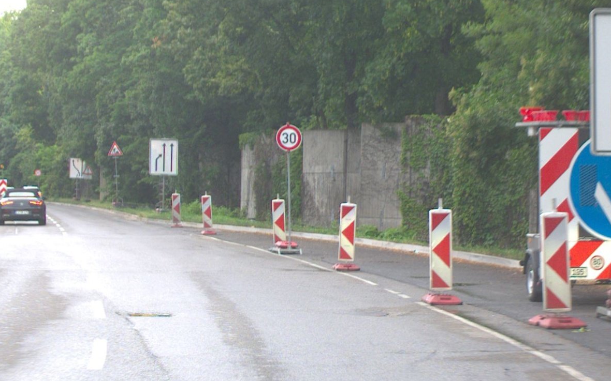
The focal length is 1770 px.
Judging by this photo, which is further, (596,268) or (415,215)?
(415,215)

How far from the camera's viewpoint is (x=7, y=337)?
17.4 metres

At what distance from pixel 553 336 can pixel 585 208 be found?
17.1ft

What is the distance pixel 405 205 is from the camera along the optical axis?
56.3m

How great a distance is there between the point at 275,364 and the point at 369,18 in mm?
41861

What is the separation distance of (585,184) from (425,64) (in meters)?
36.2

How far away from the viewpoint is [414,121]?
60675mm

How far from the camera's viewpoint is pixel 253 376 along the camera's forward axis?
1425 centimetres

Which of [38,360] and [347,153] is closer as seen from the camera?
[38,360]

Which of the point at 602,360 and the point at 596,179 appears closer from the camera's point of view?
the point at 602,360

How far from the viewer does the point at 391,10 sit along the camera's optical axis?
6226 centimetres

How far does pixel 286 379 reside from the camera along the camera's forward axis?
14.1 meters

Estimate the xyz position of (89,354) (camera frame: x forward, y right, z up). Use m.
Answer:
(16.14, -1.96, -1.48)

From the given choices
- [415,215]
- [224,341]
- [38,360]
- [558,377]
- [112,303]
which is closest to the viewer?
[558,377]

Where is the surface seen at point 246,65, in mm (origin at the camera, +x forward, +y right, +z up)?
(64257, -2123, 4479)

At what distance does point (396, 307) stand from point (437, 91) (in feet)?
118

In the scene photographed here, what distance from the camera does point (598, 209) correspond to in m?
23.3

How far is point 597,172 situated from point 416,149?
108 ft

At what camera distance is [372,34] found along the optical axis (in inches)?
2222

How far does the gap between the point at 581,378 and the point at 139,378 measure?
3.53 m

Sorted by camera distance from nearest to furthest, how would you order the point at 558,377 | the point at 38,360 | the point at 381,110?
the point at 558,377
the point at 38,360
the point at 381,110

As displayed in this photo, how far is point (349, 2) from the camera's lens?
56.0 meters

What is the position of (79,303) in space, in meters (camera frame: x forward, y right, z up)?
(22.86, -2.92, -1.45)
